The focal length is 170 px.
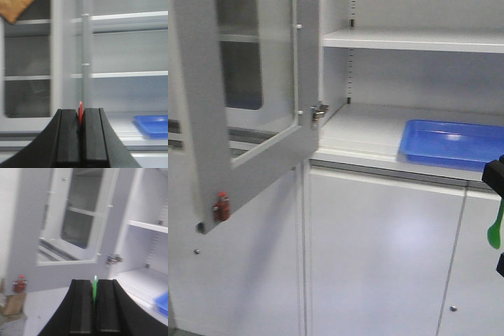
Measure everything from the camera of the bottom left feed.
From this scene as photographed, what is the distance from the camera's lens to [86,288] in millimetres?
104

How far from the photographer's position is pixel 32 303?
1261mm

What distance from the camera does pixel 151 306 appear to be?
616 millimetres

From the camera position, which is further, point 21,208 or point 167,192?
point 167,192

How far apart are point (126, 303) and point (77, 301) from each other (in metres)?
0.025

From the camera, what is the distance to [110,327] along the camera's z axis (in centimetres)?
7.5

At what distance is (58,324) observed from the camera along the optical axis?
2.93 inches

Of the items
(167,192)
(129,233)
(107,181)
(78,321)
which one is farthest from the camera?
(167,192)

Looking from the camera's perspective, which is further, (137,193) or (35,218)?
(137,193)

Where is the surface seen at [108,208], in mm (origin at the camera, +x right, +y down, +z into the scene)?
(91, -161, 629)

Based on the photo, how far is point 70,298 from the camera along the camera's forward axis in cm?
9.4

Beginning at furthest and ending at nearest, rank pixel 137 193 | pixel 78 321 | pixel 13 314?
pixel 13 314
pixel 137 193
pixel 78 321

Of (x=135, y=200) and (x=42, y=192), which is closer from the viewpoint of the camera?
(x=42, y=192)

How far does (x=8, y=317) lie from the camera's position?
4.090 feet

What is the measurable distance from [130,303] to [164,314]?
21.24 inches

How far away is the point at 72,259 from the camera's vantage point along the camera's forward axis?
60.9cm

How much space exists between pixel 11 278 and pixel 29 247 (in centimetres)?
9.7

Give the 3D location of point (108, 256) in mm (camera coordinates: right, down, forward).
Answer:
(101, 18, 706)

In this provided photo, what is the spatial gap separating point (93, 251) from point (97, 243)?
0.112 feet

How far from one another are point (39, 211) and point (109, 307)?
42.4cm

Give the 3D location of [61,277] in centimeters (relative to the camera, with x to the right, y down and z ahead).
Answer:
(-7.5, 8.8, 59.9)

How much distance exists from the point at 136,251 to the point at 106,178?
1.588 feet

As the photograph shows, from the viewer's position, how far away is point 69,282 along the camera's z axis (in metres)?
0.622
